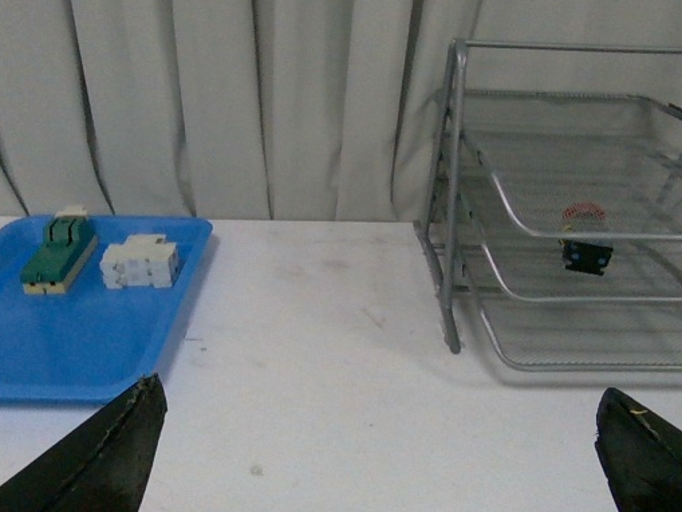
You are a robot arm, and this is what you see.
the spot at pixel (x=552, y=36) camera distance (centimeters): 63.2
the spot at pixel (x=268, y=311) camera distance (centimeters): 58.0
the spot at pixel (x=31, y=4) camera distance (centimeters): 60.2
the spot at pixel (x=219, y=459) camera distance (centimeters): 40.2
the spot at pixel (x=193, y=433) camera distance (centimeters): 42.4
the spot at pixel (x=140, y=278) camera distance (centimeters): 60.4
